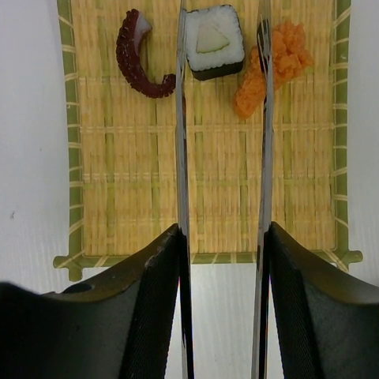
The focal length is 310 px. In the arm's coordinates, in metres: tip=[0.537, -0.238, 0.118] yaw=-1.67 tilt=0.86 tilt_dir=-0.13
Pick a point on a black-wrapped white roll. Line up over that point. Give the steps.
Black-wrapped white roll: pixel (215, 41)
Spot straight below the gripper: (220, 212)
Gap right in the picture ≈ -0.003 m
Gap up in the picture ≈ 0.120 m
Picture right, in the arm's axes = (cos(yaw), sin(yaw)) = (cos(-1.67), sin(-1.67)) = (-0.099, -0.995)
Picture up, in the arm's axes = (-sin(yaw), cos(yaw)) = (0.995, -0.099)
Move = gap right × picture right + gap up × picture up = -0.003 × (-0.099, -0.995) + 0.120 × (0.995, -0.099) = (0.120, -0.009) m
Goal = tip + move = (0.537, -0.238) + (0.120, -0.009) = (0.657, -0.247) m
Distance to move = √(0.120² + (-0.009)²) = 0.120 m
Already lined up (within 0.02 m)? 0.120 ≥ 0.02, so no
